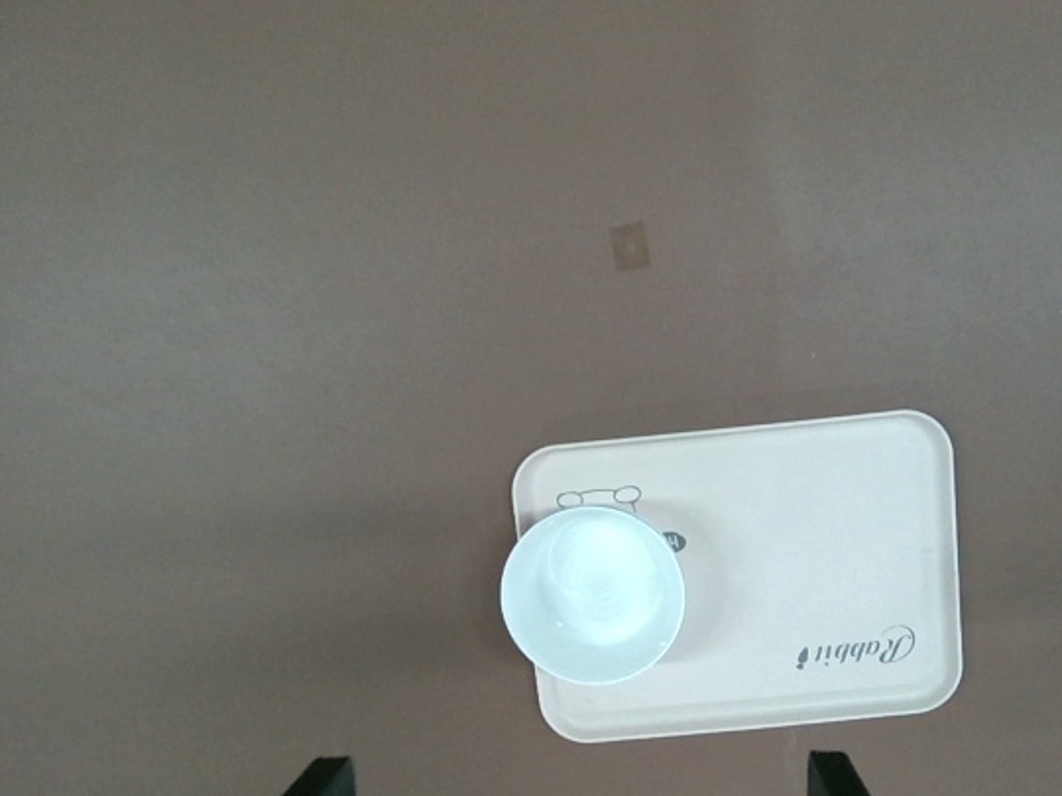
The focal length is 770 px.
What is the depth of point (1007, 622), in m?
0.54
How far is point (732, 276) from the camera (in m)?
0.51
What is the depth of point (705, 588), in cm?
54.4
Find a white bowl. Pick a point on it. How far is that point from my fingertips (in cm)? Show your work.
Where the fingertips would meet: pixel (585, 768), depth ≈ 16.4 cm
White bowl: pixel (594, 580), depth ≈ 52.9 cm
Forward = object depth - fingertip depth = 52.9 - 16.4 = 36.5 cm
Right of the fingertips ≈ -1.6 cm
Down from the fingertips ≈ 0.7 cm
Straight-line distance = sqrt(forward^2 + right^2 + down^2) = sqrt(36.5^2 + (-1.6)^2 + 0.7^2) = 36.5 cm
